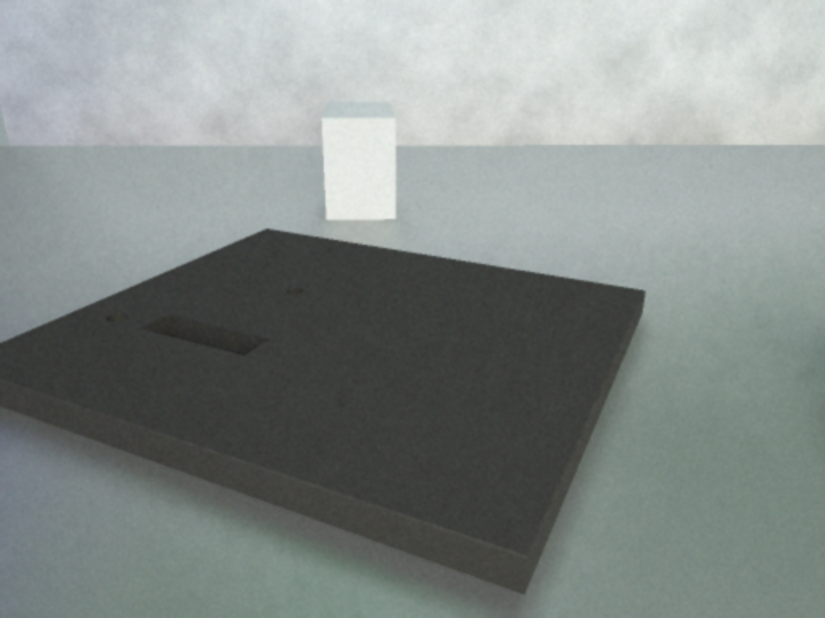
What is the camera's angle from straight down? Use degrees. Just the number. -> 66
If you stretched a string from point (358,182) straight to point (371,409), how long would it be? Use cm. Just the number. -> 23
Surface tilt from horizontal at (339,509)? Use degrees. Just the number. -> 90
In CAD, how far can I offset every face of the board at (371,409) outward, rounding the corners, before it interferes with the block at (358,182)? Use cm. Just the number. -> 6
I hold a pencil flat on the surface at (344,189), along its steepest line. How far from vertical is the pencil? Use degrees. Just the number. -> 0
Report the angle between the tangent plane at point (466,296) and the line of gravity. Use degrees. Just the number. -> 90
